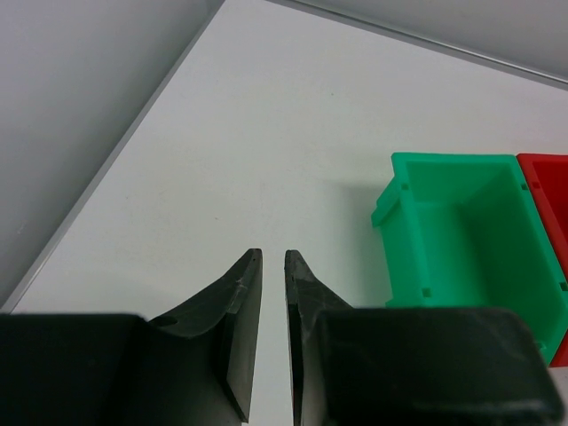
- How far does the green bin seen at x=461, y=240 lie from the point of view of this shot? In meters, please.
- Approximately 0.356 m
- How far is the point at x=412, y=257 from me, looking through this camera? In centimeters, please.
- Approximately 26.4 cm
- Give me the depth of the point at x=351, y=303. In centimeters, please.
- Approximately 31.9 cm
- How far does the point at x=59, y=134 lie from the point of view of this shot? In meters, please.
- Approximately 0.398 m
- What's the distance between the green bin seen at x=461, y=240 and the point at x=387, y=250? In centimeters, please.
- Approximately 8.7 cm
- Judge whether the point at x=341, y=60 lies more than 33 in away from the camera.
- No
